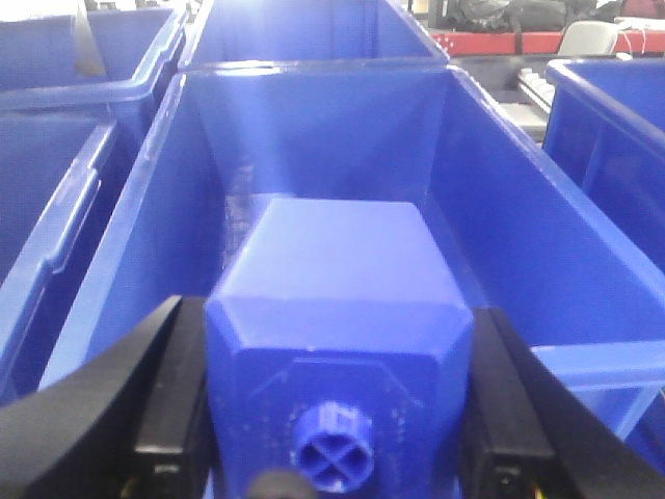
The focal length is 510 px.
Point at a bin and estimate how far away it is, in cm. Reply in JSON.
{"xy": [234, 30], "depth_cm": 99.6}
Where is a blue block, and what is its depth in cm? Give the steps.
Location: (340, 319)
Opposite edges: (208, 348), (470, 348)
Size in pixels = 470 - 208 = 262 px
Real size ≈ 4.2 cm
Depth = focal length · real size / size in pixels = 510 · 4.2 / 262 = 8.2 cm
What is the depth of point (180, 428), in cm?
8.0
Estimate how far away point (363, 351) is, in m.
0.073
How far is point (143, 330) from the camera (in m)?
0.098
